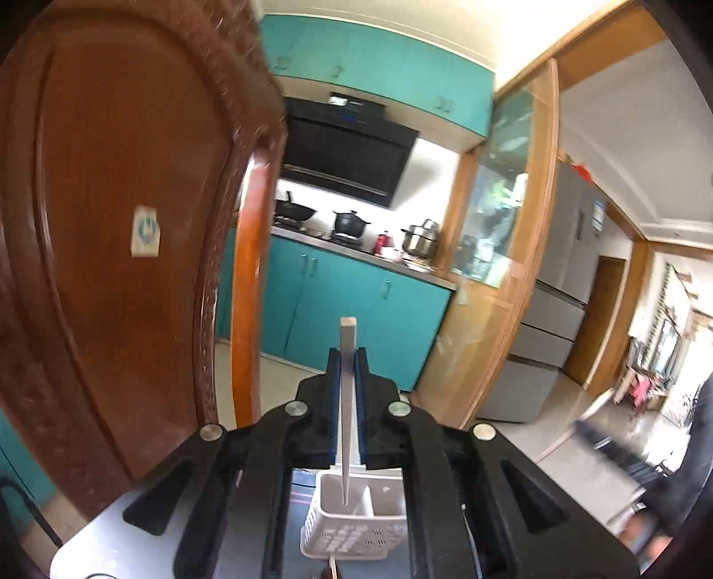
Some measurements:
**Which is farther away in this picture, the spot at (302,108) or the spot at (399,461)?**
The spot at (302,108).

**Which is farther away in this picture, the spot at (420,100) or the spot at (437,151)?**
The spot at (437,151).

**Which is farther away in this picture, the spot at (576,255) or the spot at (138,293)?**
The spot at (576,255).

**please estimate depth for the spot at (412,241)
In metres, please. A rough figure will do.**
1.8m.

